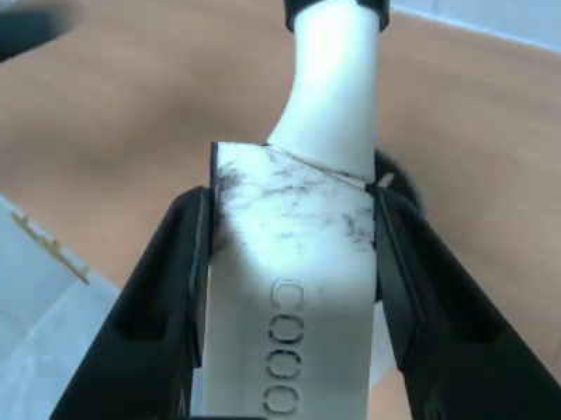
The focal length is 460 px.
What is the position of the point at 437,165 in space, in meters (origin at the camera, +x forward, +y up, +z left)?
(0.572, 0.055, -0.191)

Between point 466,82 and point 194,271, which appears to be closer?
point 194,271

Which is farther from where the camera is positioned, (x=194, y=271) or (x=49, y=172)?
(x=49, y=172)

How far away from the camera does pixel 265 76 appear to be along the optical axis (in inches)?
28.07

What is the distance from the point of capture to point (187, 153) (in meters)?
0.632

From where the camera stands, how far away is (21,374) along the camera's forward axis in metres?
1.332

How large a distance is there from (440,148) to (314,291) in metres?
0.513

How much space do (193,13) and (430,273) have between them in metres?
0.859

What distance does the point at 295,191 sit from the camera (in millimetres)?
127

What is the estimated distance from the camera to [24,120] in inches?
28.45

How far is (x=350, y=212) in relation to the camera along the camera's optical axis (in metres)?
0.127

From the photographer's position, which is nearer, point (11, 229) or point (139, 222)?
point (139, 222)

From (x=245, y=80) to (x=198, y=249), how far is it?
2.111 feet

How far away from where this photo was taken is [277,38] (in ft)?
2.510

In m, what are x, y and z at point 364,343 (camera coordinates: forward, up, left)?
(0.124, -0.036, -0.022)

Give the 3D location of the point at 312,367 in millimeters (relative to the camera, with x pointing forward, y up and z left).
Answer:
(121, -42, -8)

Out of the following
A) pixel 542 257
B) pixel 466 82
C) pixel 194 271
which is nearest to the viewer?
pixel 194 271

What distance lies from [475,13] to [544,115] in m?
0.198

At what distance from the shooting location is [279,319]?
0.398 feet

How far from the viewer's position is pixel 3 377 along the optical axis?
4.371ft

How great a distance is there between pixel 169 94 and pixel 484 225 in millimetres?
485

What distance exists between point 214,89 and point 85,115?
8.23 inches

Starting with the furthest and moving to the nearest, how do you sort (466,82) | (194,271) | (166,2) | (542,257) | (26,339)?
(26,339), (166,2), (466,82), (542,257), (194,271)
